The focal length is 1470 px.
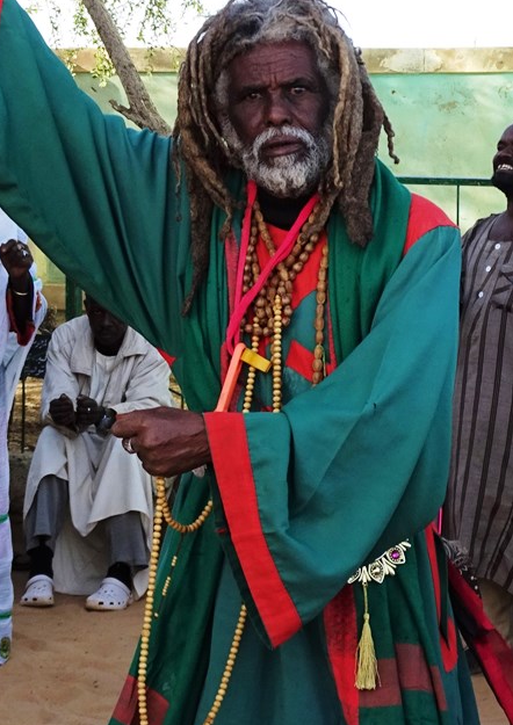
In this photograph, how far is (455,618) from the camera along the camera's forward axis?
3.32 metres

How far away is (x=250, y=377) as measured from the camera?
306 centimetres

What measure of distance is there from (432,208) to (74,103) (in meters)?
0.80

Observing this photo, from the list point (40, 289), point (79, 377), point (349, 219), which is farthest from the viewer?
point (79, 377)

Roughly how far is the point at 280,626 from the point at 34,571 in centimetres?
559

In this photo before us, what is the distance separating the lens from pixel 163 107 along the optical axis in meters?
13.7

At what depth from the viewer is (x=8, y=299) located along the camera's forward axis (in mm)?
6798

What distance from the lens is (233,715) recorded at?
9.73ft

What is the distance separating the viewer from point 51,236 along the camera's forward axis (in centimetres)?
318

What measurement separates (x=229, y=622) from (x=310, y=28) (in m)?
1.25

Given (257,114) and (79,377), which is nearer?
(257,114)

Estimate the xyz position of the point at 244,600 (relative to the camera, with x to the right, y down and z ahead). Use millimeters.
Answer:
(-23, 442, 2748)

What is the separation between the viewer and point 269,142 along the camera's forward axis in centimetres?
307

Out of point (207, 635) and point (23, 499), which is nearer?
point (207, 635)

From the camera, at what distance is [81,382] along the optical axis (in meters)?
8.35

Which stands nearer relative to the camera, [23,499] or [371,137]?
[371,137]

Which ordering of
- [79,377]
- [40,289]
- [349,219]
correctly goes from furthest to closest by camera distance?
1. [79,377]
2. [40,289]
3. [349,219]

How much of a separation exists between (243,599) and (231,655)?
22 centimetres

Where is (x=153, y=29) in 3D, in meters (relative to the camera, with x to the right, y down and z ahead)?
(-0.73, -2.37, 10.38)

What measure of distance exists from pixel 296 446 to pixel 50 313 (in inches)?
353

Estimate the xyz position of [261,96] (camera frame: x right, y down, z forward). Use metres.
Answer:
(0.01, -0.57, 3.13)

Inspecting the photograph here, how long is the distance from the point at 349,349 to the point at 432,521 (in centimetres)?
39

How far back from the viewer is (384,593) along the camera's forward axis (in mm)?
3000
